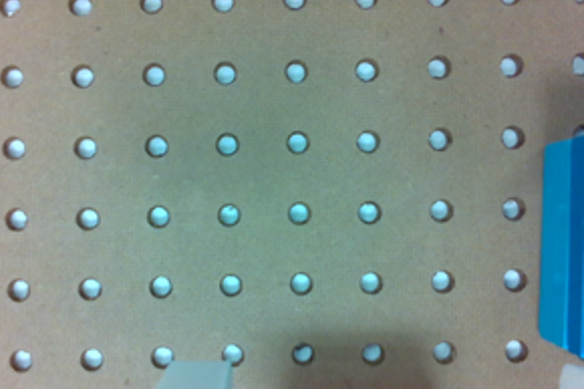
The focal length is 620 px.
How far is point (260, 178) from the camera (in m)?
0.221
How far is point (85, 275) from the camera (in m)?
0.222
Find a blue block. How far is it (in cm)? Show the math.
Pixel: (564, 246)
Edge pixels: (560, 142), (560, 345)
Span in pixels = 345 - 142 = 203 px
Physical span ~ 6.7 cm
Depth = focal length * physical span / span in pixels = 620 * 6.7 / 203 = 20.5 cm
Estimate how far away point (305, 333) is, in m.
0.222
